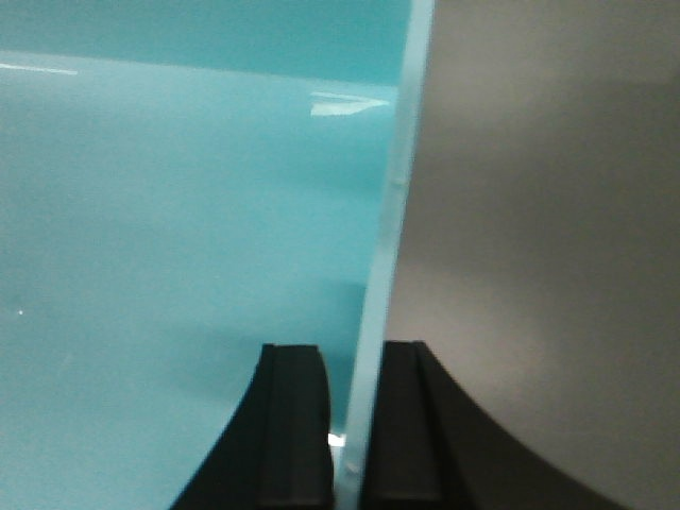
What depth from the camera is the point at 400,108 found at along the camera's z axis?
12.3cm

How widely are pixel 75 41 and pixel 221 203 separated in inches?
3.43

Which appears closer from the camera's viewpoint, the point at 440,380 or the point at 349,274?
the point at 440,380

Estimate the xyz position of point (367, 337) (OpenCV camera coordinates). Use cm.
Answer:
(0.5, 1.8, 9.5)

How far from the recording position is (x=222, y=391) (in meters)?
0.193

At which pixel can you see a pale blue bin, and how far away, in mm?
(180,213), 202 mm

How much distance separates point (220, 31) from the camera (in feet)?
0.626

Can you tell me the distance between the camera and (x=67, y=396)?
0.197 meters

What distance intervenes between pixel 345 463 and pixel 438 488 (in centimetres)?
1.5

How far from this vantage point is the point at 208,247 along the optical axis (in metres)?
0.200

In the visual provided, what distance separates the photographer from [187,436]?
0.193 metres

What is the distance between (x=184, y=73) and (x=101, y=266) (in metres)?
0.082

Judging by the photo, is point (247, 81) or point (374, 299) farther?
point (247, 81)

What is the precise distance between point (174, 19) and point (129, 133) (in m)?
0.048

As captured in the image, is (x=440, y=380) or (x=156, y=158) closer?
(x=440, y=380)

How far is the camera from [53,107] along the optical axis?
0.710ft

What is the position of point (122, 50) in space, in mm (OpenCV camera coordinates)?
(-85, -73, 209)

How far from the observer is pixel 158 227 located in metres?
0.201
